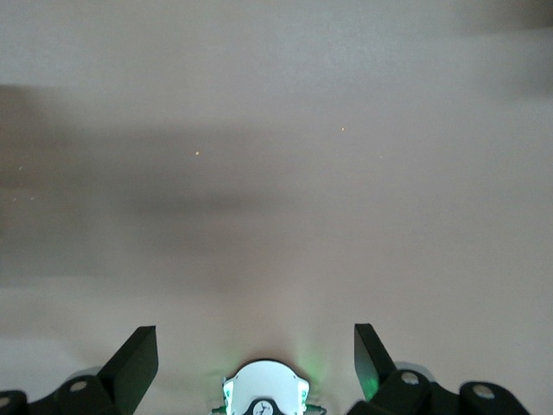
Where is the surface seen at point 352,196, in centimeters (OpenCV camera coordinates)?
(13.0, -2.1, 58.7)

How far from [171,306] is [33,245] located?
285mm

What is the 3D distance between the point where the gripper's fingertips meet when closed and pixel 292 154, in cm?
42.8

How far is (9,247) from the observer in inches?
24.95

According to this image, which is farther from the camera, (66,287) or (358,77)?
(66,287)

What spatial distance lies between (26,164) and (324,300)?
1.955 ft

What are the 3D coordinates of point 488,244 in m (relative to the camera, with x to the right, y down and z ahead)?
(0.390, 0.066, 0.616)

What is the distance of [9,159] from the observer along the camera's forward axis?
1.876ft

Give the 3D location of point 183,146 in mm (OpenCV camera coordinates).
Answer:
(-160, -105, 560)

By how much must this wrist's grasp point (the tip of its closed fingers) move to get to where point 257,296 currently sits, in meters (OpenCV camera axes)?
(-0.032, 0.115, 0.500)

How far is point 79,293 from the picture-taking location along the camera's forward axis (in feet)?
2.195

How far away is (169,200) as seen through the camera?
0.595 metres

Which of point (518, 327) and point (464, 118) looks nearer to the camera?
point (464, 118)

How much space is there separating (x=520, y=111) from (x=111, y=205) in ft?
2.330

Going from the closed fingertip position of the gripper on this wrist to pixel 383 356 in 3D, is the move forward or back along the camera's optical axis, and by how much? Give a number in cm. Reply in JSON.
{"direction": "back", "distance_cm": 4.5}

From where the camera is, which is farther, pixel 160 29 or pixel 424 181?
pixel 424 181

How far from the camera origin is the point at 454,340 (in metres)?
0.696

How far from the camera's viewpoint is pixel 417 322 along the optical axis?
0.681 m

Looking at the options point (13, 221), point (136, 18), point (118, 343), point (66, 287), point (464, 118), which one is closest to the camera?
point (136, 18)

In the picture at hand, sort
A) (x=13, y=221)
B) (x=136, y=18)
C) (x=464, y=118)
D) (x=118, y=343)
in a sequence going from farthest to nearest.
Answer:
(x=118, y=343)
(x=13, y=221)
(x=464, y=118)
(x=136, y=18)

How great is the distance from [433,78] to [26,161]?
2.265 feet

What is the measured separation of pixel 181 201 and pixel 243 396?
410 mm

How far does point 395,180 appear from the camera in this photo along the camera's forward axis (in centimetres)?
57.5

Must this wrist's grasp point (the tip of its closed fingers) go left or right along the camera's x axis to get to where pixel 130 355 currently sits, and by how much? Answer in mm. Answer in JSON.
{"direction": "left", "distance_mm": 44}

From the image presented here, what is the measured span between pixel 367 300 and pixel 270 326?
204 mm

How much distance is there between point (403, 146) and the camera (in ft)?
1.820

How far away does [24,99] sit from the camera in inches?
21.13
